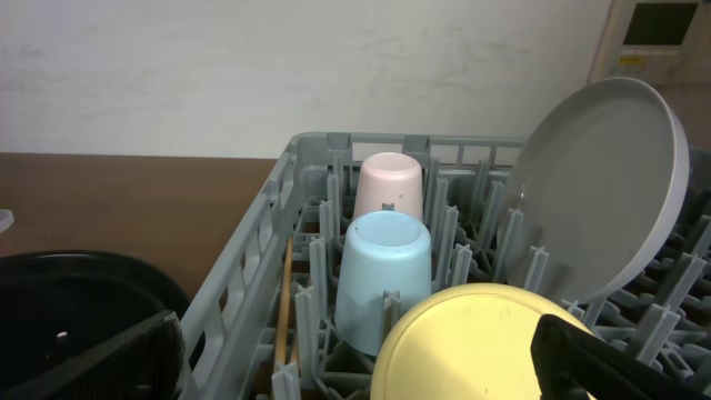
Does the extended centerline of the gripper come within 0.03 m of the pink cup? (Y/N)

N.

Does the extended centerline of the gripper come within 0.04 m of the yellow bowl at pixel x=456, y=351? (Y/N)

N.

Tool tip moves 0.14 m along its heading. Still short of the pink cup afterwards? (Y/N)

Y.

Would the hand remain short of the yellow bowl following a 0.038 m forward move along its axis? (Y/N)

Y.

